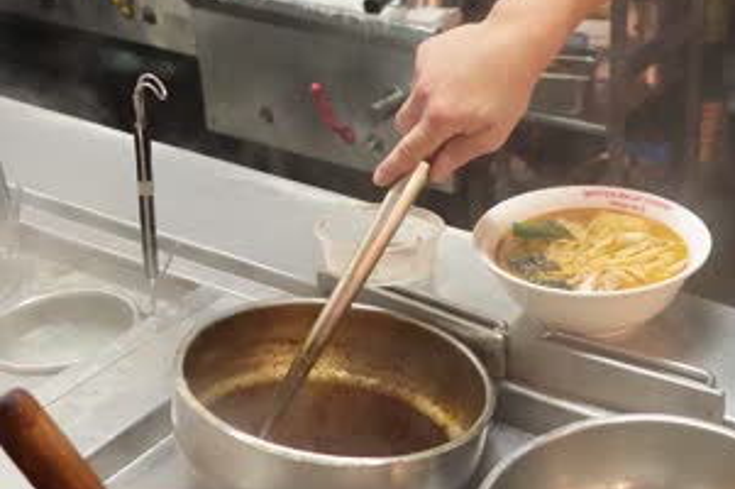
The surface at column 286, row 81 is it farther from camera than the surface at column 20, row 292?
yes
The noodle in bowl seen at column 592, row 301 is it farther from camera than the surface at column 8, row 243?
no
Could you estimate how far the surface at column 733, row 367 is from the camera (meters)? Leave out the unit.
1.68
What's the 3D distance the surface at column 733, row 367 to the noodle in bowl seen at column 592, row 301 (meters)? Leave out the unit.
0.15
